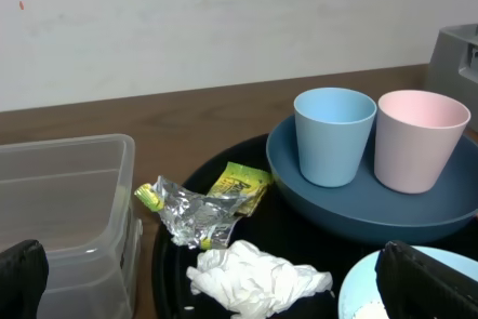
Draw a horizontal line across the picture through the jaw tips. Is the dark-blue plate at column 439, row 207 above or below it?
above
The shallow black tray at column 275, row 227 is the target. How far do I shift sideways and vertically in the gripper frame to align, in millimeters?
56 to the right, then 146 down
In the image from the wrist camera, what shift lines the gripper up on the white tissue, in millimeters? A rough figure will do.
27 to the right, then 129 down
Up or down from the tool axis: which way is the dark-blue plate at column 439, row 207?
down
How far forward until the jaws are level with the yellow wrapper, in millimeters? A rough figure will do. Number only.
245
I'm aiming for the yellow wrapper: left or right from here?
right
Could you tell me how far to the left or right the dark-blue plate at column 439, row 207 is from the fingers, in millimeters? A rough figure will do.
204 to the right
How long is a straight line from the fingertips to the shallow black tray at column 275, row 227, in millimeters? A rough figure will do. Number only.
240
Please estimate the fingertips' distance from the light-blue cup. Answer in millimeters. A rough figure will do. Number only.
298
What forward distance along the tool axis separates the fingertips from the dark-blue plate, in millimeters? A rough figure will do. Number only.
185
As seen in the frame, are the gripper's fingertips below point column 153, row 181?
yes
